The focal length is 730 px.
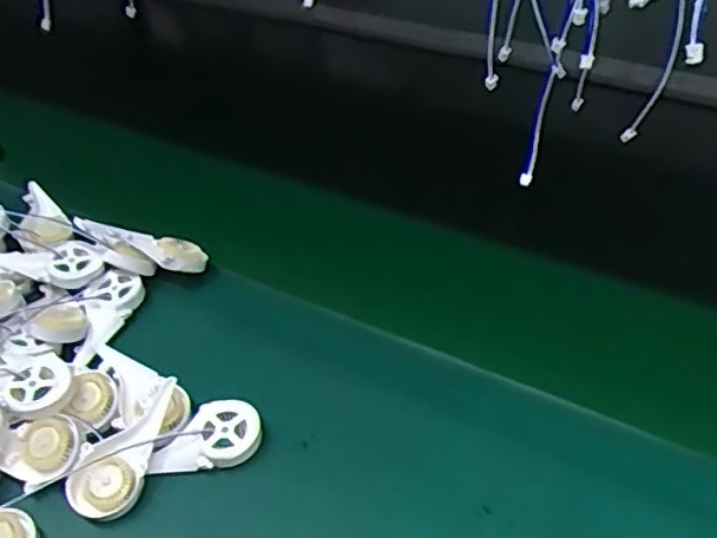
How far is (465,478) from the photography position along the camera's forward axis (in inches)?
17.68

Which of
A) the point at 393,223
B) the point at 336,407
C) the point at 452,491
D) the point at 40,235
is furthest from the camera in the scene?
the point at 393,223

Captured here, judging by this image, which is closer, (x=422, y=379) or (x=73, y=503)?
(x=73, y=503)

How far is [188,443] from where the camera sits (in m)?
0.471

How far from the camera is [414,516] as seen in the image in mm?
435

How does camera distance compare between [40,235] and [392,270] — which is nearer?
[40,235]

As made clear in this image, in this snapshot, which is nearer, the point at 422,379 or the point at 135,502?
the point at 135,502

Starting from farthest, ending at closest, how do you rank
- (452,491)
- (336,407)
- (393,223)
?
(393,223) > (336,407) > (452,491)

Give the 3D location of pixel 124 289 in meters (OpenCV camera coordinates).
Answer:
(-0.183, 0.016, 0.570)

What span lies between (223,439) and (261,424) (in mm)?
27

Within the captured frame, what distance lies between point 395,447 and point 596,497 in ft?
0.411

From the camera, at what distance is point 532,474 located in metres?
0.448

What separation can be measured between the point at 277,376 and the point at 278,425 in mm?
39

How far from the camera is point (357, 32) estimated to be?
101.7 cm

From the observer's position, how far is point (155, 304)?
57.8 centimetres

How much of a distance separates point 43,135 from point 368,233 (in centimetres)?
45.5

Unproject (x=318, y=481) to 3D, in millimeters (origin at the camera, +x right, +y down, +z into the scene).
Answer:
(-25, 135, 465)

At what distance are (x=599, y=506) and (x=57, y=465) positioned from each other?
0.339 m

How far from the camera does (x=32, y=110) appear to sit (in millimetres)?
825

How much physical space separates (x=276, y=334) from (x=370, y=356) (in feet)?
0.254

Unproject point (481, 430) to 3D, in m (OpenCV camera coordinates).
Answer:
(0.080, 0.105, 0.475)

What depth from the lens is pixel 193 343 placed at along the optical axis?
0.546 m

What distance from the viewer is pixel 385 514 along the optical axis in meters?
0.440
